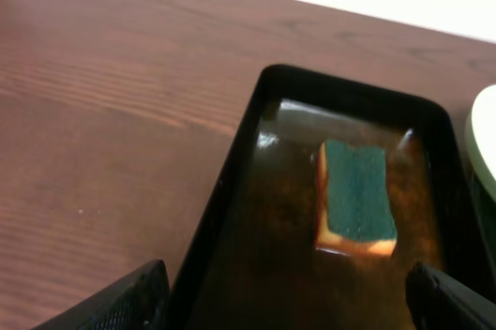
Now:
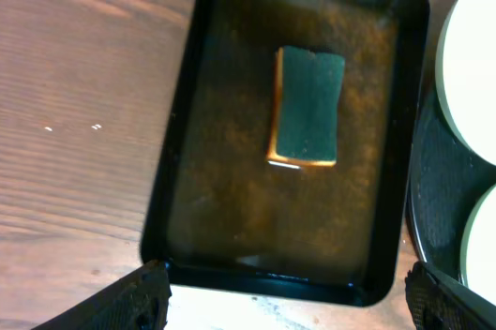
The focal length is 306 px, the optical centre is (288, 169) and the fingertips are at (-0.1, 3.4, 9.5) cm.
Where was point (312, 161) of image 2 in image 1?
[369, 242]
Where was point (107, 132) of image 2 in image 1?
[141, 216]
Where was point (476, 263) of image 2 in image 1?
out of view
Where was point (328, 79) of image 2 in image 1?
[372, 165]
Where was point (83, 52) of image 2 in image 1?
[139, 150]
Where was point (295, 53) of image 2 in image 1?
[337, 145]
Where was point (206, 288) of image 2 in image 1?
out of view
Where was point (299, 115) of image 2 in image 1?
[348, 196]
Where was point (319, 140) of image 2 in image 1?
[373, 218]
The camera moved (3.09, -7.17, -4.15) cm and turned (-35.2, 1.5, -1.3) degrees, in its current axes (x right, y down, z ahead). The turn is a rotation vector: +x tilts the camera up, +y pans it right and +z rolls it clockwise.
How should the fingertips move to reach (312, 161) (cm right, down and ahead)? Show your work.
In image 1: (369, 242)
Lens distortion: small
With the camera's turn undone = (369, 242) rotated by (35.2, -1.5, 1.3) degrees = (364, 49)
Parallax in y = 49 − 161 = -112 px
Pixels from centre = 49 − 169 = -120 px
Depth = (focal length × move down − pixels from centre × move ahead) / parallax = (306 × (-7.17) − (-120) × (-4.15)) / (-112) = (-2194.02 − 498) / (-112) = -2692.02 / (-112) = 24.0 cm
Right of the camera = (x − centre x) × depth / focal length = (312 − 288) × 24.0 / 306 = 1.9 cm
Down from the camera = (y − centre y) × depth / focal length = (161 − 169) × 24.0 / 306 = -0.6 cm
From the fingertips = (right, down, depth) − fingertips = (1.9, -0.6, 24.0) − (-0.1, 3.4, 9.5) = (2.0, -4.0, 14.5) cm
If I closed now, would that point be between the fingertips? no
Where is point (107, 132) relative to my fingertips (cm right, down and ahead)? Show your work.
In image 1: (141, 216)
Lens distortion: small
With the camera's turn undone = (141, 216) rotated by (35.2, -1.5, 1.3) degrees = (115, 12)
Parallax in y = 12 − 132 = -120 px
Pixels from centre = 12 − 169 = -157 px
Depth = (focal length × move down − pixels from centre × move ahead) / parallax = (306 × (-7.17) − (-157) × (-4.15)) / (-120) = (-2194.02 − 651.55) / (-120) = -2845.57 / (-120) = 23.7 cm
Right of the camera ≈ -14.2 cm
Down from the camera ≈ -2.9 cm
From the fingertips = (right, down, depth) − fingertips = (-14.2, -2.9, 23.7) − (-0.1, 3.4, 9.5) = (-14.1, -6.3, 14.2) cm
If I closed now, would that point be between the fingertips? no
